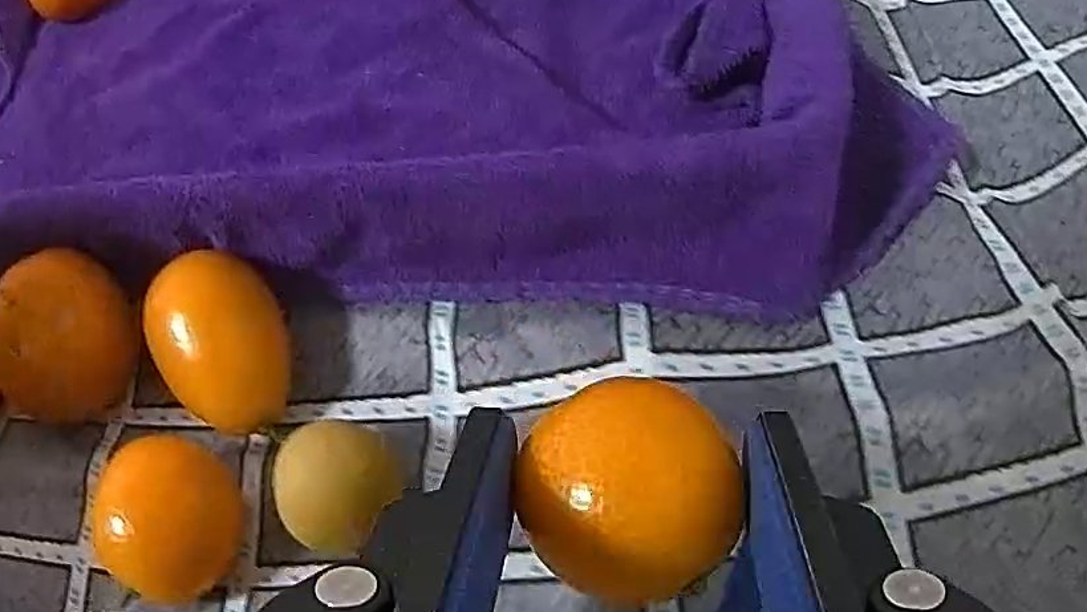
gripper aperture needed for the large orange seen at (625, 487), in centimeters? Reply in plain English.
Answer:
Measured across, the large orange seen at (625, 487) comes to 3.1cm.
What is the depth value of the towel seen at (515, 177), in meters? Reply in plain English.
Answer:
From the lens, the towel seen at (515, 177) is about 0.153m away.
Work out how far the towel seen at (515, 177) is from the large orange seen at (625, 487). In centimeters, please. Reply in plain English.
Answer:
The Euclidean distance from the towel seen at (515, 177) to the large orange seen at (625, 487) measures 6.8cm.
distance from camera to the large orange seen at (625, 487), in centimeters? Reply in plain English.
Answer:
In camera coordinates, the large orange seen at (625, 487) has a depth of 10.5cm.
